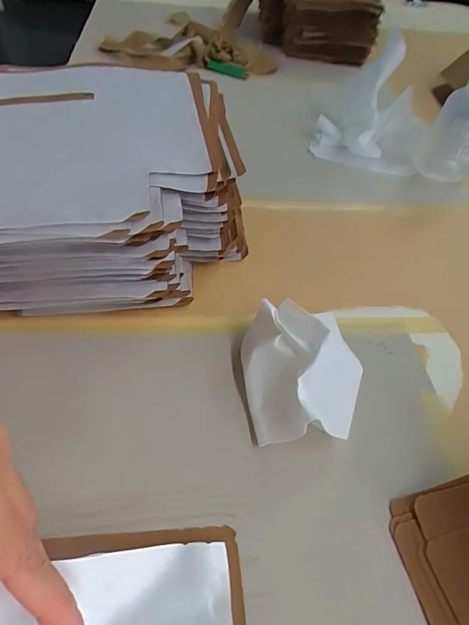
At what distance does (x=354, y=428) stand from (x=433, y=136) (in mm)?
393

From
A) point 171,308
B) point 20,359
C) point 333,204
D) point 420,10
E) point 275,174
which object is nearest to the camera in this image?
point 20,359

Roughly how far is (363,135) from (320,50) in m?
0.326

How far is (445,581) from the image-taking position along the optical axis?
0.724 feet

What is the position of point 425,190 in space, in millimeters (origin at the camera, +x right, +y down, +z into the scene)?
(230, -147, 486)

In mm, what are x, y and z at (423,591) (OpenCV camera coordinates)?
(104, 154, 222)

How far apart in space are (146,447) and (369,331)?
20.0 centimetres

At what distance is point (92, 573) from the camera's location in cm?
19.9

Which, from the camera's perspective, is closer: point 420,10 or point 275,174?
point 275,174

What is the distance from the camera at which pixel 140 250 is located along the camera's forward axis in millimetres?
277

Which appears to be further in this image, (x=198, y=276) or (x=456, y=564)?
(x=198, y=276)

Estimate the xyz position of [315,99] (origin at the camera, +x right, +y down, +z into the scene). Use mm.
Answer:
(114, -301, 570)

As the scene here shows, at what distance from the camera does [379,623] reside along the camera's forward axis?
8.42 inches

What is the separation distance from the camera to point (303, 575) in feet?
0.735

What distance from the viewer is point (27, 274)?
11.18 inches

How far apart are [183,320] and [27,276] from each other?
0.387 feet

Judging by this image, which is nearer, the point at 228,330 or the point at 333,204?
the point at 228,330

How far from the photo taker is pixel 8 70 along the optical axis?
38.9cm

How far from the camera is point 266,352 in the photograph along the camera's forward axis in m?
0.286

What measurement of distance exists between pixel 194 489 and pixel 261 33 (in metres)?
0.812

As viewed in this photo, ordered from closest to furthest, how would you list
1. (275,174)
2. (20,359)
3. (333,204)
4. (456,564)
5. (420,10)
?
1. (456,564)
2. (20,359)
3. (333,204)
4. (275,174)
5. (420,10)

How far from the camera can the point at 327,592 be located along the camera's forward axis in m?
0.220

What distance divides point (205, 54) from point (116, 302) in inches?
21.83
